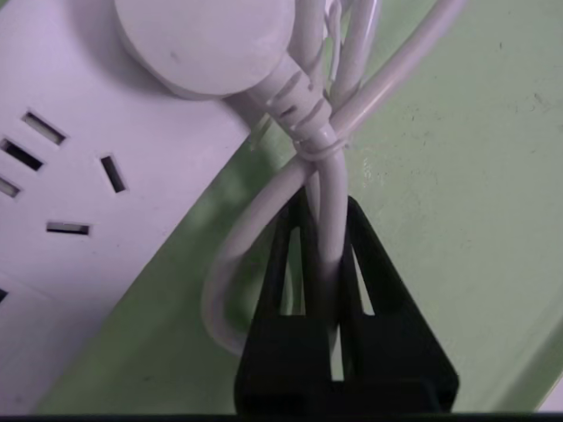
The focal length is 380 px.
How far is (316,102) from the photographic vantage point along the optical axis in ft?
0.258

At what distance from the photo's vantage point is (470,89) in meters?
0.147

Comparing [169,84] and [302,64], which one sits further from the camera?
[302,64]

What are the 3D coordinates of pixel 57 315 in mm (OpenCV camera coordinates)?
(-46, 21, 78)

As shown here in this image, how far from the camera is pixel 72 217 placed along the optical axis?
0.076 meters

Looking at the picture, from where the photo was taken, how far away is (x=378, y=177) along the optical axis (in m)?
0.136

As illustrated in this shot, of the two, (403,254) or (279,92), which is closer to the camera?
(279,92)

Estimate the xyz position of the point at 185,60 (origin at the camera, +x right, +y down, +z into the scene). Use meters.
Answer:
(-0.015, -0.024, 0.061)

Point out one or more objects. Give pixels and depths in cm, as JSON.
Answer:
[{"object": "white power strip", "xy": [30, 206], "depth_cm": 7.3}]

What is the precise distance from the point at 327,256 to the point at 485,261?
0.356ft

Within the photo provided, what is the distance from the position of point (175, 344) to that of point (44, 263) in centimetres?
5.3

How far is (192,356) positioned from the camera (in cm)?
11.9

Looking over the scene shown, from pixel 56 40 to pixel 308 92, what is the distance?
0.048 m

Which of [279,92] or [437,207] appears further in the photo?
[437,207]

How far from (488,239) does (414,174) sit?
5.2 centimetres

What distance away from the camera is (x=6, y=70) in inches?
2.66

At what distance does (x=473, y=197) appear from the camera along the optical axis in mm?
156

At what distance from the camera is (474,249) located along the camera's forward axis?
0.527ft
